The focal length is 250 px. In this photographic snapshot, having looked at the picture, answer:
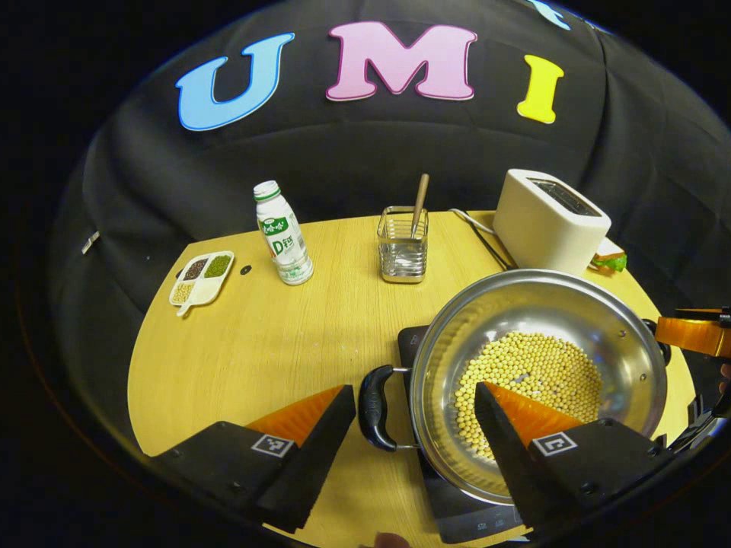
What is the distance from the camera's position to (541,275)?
20.4 centimetres

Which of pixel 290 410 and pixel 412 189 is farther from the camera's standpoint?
pixel 412 189

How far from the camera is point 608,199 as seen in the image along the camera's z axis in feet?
1.660

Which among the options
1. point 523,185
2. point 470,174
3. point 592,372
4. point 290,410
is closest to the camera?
point 290,410

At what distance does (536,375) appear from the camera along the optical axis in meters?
0.191

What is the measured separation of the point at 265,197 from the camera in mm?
321

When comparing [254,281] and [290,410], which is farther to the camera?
[254,281]

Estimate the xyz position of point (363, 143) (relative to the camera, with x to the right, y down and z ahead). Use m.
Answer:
(-0.019, -0.366, 0.527)

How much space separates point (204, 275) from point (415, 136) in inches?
24.42

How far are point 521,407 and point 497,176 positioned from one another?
726 millimetres

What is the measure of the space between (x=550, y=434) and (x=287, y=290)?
433mm

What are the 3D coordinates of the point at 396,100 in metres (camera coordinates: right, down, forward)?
(0.047, -0.469, 0.440)

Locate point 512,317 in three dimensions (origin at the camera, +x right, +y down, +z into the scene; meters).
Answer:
(0.162, 0.055, 0.233)

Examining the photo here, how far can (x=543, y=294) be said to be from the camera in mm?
212

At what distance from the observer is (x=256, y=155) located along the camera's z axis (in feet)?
1.687

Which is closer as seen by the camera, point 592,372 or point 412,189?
point 592,372

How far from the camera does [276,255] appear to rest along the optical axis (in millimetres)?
383

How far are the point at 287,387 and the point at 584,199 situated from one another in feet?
1.869

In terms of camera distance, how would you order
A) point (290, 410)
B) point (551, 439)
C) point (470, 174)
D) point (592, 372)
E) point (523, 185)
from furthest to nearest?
1. point (470, 174)
2. point (523, 185)
3. point (592, 372)
4. point (290, 410)
5. point (551, 439)

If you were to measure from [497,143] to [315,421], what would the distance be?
2.486 ft

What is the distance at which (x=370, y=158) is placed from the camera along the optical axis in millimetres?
559

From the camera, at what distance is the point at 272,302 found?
1.351ft

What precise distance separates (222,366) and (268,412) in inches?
4.81
